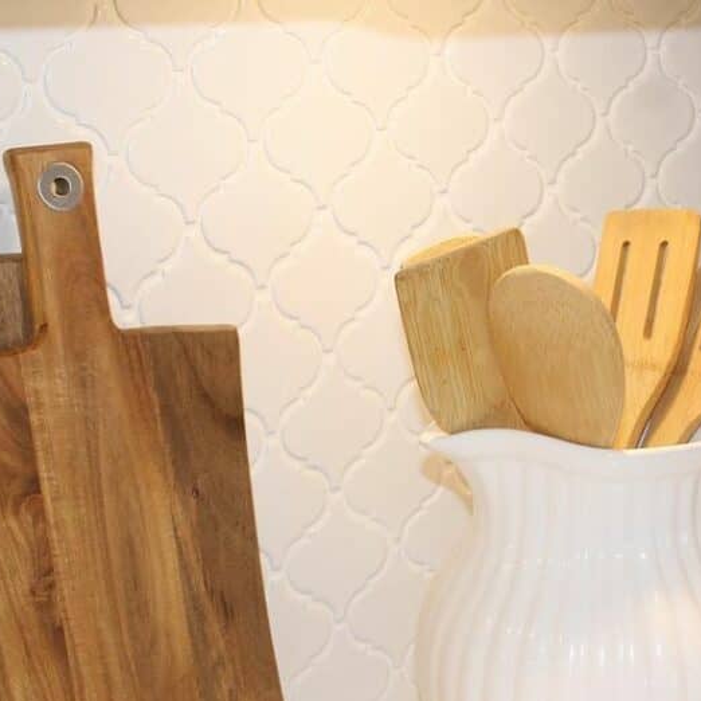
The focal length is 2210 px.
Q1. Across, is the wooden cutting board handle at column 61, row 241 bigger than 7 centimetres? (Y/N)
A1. N

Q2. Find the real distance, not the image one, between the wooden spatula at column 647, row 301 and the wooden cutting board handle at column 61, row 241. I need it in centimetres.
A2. 30.4

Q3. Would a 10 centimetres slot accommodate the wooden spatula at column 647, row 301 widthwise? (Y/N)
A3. Y

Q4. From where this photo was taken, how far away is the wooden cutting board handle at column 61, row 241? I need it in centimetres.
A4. 105.4

